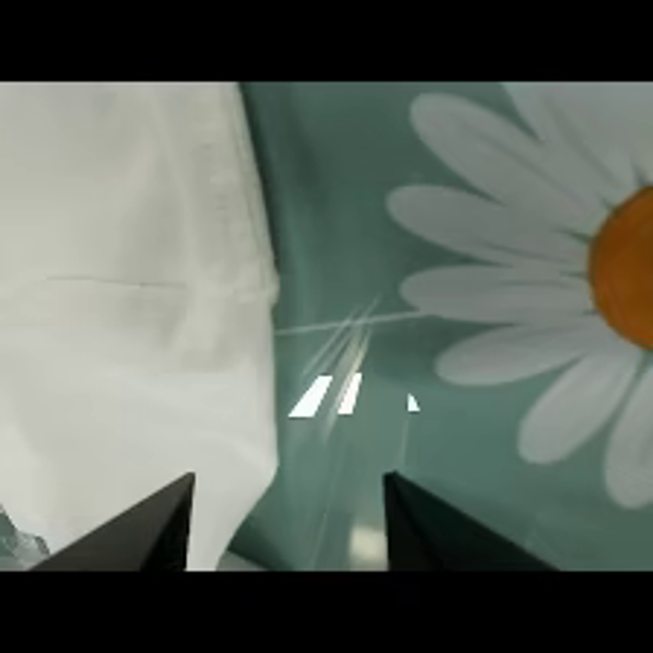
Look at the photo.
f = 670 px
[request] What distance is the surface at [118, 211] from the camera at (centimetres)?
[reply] Approximately 19.3cm.
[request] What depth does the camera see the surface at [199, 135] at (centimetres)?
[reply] I'd estimate 16.3cm.
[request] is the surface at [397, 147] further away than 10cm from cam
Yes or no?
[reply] Yes
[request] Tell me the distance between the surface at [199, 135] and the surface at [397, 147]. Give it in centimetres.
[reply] It's about 5.0cm.
